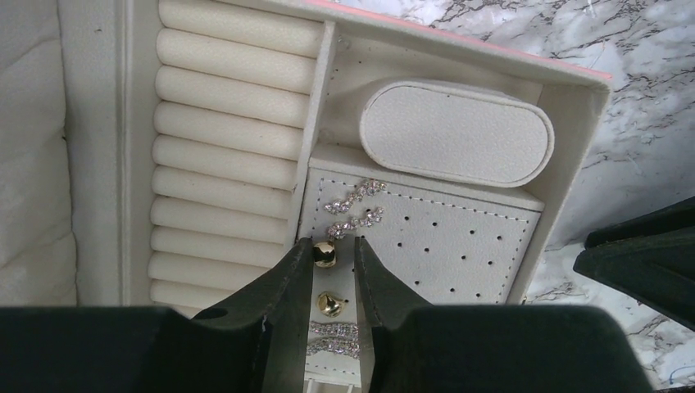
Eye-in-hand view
Operator: What about the marble near (621, 37), within 9 cm of the jaw tips?
[A] Yes
[B] No
Robot: [B] No
Operator: how far r the fingers from the gold stud near (324, 249)
Report lengths in cm.
Robot: 0.4 cm
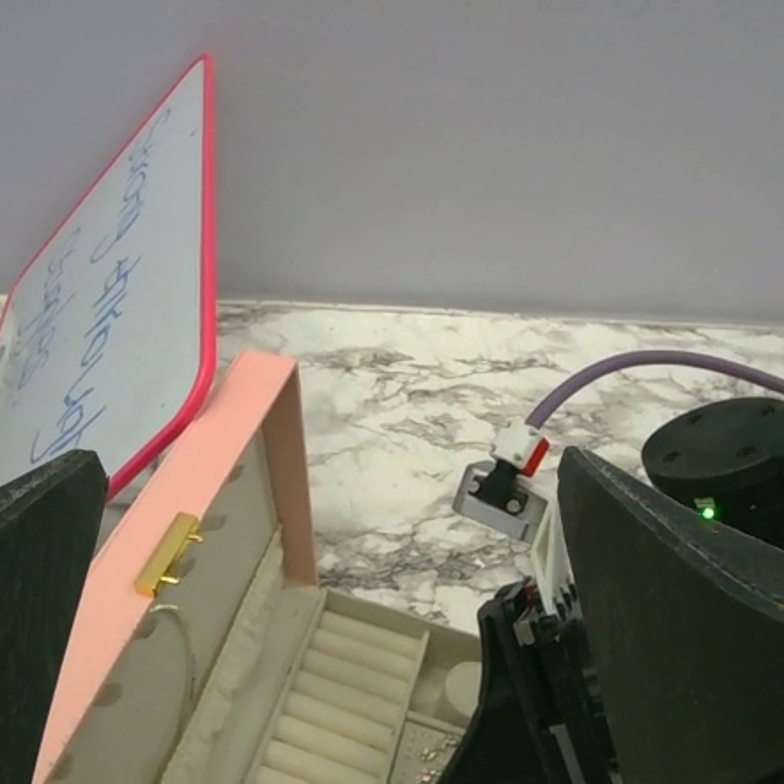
Operator: What about the box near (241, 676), within 60 cm of the jaw tips?
[A] No
[B] Yes
Robot: [B] Yes
